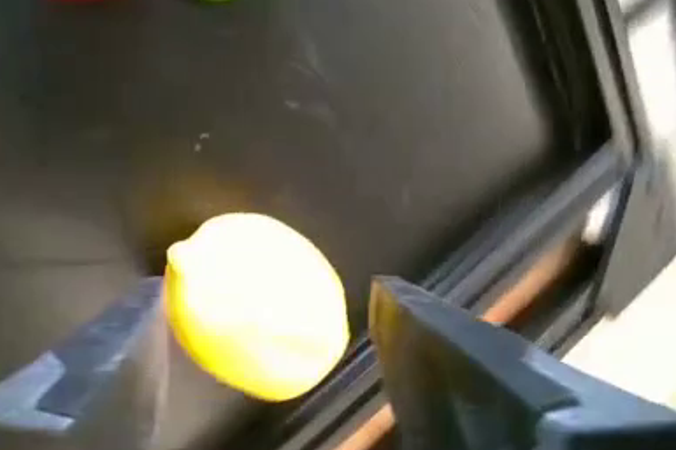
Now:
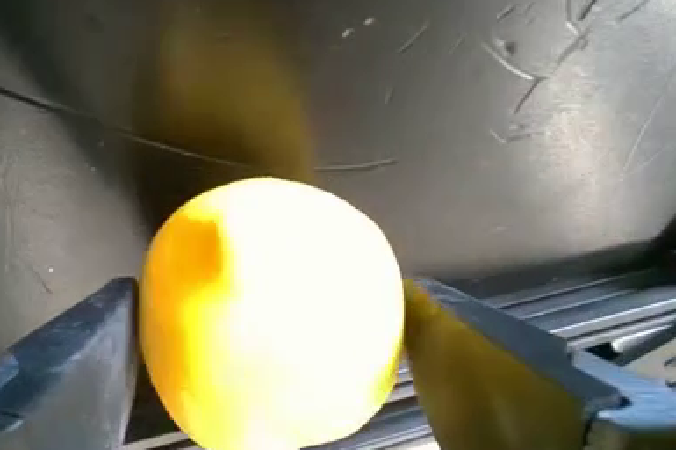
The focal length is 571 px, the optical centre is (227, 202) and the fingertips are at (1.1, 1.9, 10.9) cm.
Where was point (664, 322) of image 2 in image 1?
[610, 194]
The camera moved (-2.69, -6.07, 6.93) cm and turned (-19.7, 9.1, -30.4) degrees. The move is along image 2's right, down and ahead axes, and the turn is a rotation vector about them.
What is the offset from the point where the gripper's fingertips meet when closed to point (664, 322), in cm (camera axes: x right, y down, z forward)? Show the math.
Match in image 1: (610, 194)
Lens distortion: small
With the camera's turn undone = (610, 194) rotated by (19.7, -9.1, 30.4) degrees = (500, 171)
Parallax in x = 500 - 664 = -164 px
Pixels from centre = 500 - 227 = 273 px
Depth = (focal length * move right - pixels from centre * move ahead) / parallax = (571 * (-2.69) - 273 * 6.93) / (-164) = (-1535.99 - 1891.89) / (-164) = -3427.88 / (-164) = 20.9 cm
Right of the camera ~ 16.2 cm
Down from the camera ~ 4.5 cm
From the fingertips = (right, down, depth) - fingertips = (16.2, 4.5, 20.9) - (1.1, 1.9, 10.9) = (15.1, 2.6, 10.0) cm
Between the fingers? no
